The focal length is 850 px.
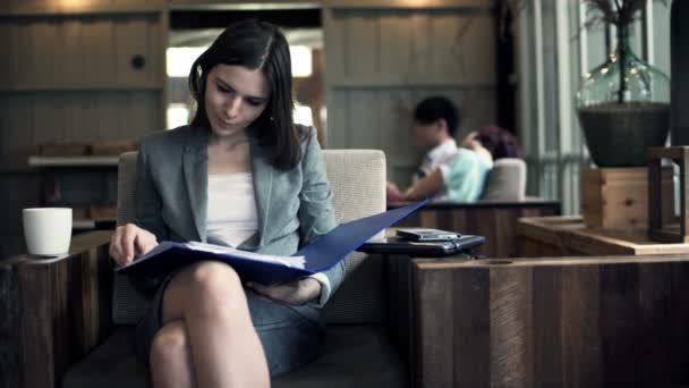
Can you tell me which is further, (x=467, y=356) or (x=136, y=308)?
(x=136, y=308)

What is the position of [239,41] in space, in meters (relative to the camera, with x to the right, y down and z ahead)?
(-0.22, -0.31, 1.74)

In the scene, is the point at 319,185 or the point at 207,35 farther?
the point at 207,35

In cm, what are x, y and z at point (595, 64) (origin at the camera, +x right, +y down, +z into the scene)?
(141, -73, 474)

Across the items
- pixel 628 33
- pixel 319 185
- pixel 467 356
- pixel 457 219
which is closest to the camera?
pixel 467 356

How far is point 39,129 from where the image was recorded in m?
6.79

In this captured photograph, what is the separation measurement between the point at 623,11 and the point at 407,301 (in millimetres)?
1155

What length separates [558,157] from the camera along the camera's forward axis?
5.28m

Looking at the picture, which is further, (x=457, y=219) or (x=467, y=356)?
(x=457, y=219)

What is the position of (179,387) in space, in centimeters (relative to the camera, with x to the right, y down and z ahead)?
(-29, 34, 148)

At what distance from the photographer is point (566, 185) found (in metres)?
5.18

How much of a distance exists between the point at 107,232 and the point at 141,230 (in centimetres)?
67

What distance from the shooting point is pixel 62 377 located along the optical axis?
1625 mm

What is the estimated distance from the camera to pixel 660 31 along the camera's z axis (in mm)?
3561

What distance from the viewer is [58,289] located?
1616 millimetres

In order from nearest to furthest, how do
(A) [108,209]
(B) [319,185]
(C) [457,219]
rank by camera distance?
(B) [319,185], (C) [457,219], (A) [108,209]

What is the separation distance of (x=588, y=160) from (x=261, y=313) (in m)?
3.35

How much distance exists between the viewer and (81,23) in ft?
22.1

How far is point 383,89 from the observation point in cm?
680

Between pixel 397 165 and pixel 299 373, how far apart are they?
204 inches

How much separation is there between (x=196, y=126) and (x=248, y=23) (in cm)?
27

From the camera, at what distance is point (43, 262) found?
1.59m

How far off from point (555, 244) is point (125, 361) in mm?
1313
